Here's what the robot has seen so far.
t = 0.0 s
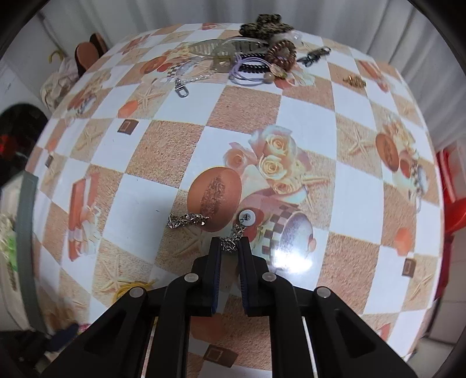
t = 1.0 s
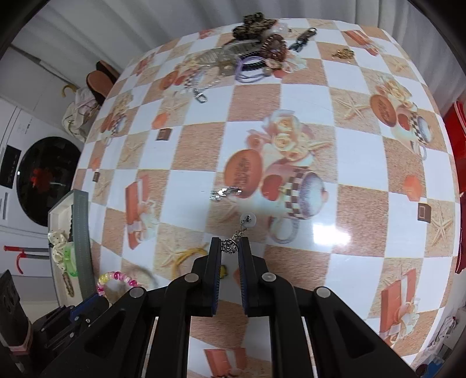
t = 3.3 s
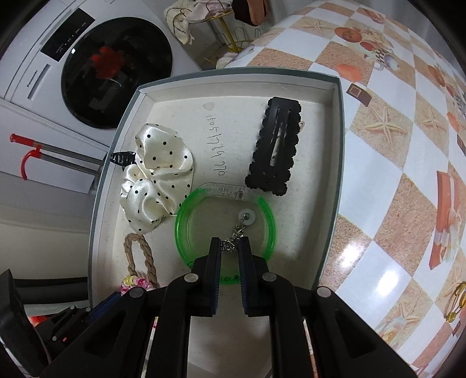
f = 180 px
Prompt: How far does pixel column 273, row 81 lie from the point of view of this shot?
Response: 0.123 meters

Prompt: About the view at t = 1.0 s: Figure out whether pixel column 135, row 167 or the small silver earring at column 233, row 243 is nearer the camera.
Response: the small silver earring at column 233, row 243

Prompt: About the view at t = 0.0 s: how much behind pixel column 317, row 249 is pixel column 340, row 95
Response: 0.042 meters

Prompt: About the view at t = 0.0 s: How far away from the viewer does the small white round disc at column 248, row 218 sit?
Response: 0.135 meters

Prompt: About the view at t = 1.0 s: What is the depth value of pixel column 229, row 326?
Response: 0.156 meters

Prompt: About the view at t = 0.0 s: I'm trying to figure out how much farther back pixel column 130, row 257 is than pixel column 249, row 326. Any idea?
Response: 0.020 meters

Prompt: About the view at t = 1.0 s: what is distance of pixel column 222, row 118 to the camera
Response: 0.210 meters

